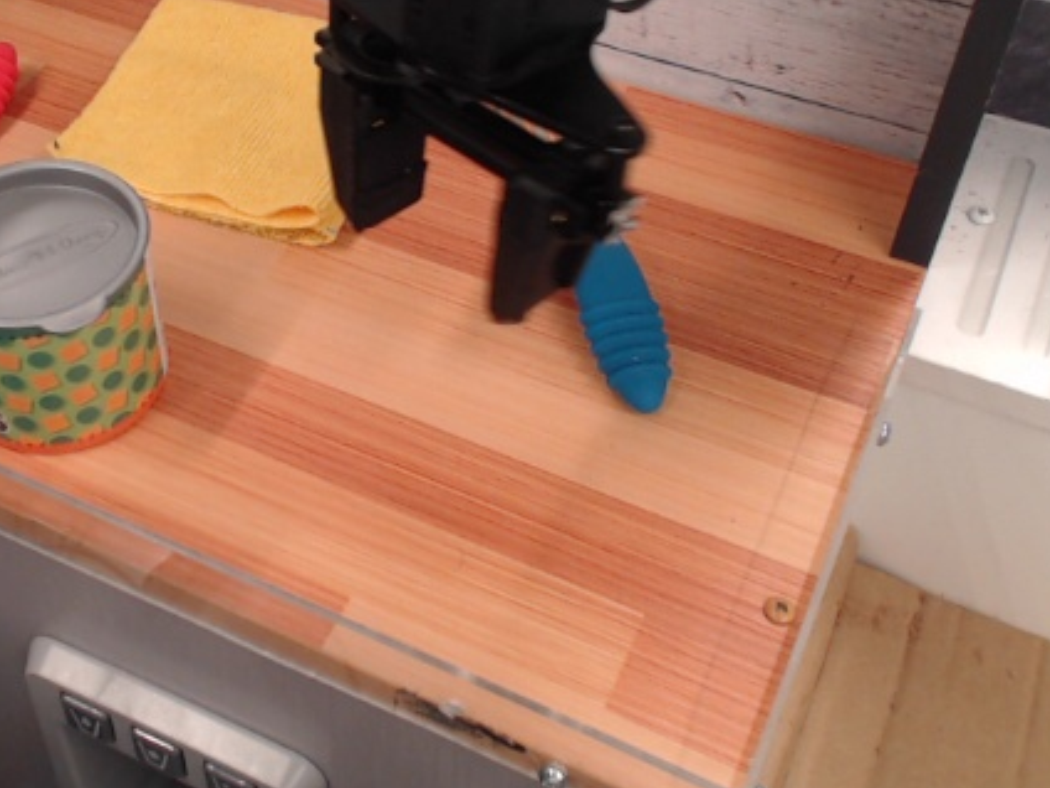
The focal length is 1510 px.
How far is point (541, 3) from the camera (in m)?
0.349
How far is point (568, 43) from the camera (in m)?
0.364
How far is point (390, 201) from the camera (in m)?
0.419
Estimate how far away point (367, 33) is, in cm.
38.7
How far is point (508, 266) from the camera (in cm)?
36.7
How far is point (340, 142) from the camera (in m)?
0.399
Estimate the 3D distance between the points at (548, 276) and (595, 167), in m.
0.040
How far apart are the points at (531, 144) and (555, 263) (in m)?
0.035
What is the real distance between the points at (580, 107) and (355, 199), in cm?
8.3
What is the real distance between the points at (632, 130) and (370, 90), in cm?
7.7
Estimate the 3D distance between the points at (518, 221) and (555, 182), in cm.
1.5
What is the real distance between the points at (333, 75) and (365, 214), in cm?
4.5
